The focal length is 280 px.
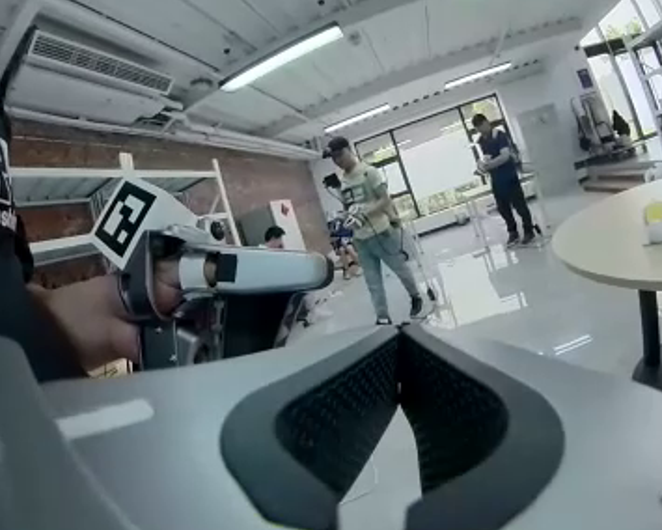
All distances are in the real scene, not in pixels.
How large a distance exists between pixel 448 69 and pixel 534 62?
199.7 cm

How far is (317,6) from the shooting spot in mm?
1820

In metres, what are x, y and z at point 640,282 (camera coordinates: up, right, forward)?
(-0.083, 0.618, 0.378)

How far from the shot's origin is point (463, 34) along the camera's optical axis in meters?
2.571

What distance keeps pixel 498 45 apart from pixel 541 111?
5.446 ft

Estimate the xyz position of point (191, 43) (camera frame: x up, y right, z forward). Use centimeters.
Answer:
(179.0, -134.2, 195.4)

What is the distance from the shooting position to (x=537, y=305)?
1.731m

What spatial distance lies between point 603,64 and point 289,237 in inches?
259.30

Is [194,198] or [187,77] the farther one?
[194,198]

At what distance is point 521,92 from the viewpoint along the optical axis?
138.92 inches

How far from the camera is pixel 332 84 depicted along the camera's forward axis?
3.464 m

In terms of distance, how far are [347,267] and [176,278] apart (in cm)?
470.9

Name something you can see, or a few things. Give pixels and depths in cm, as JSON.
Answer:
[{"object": "soap", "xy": [659, 221], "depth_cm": 41.0}]

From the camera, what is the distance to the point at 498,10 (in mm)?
2036

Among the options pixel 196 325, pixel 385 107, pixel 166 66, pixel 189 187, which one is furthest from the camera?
pixel 385 107

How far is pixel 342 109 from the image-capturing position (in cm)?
392.3

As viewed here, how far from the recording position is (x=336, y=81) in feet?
11.119

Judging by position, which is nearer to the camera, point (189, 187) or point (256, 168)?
point (189, 187)
